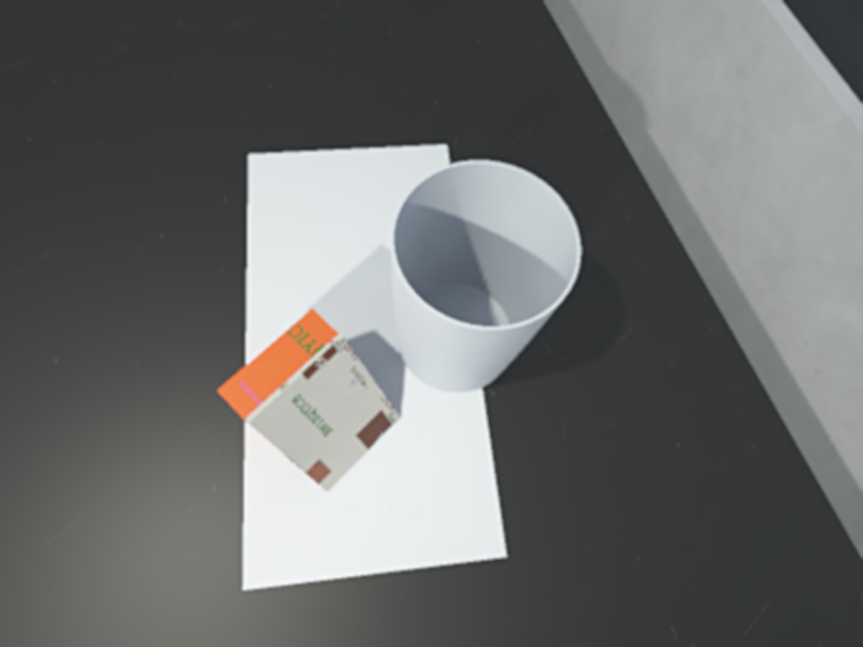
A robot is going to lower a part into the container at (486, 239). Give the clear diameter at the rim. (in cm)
11.1 centimetres
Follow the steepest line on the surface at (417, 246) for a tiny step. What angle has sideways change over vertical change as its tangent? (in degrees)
1°
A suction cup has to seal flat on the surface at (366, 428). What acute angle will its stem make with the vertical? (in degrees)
60°
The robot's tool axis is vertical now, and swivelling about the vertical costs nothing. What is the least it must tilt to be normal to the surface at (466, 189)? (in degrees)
90°
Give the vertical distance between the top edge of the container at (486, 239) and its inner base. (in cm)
17.5 centimetres
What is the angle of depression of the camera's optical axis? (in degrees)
70°
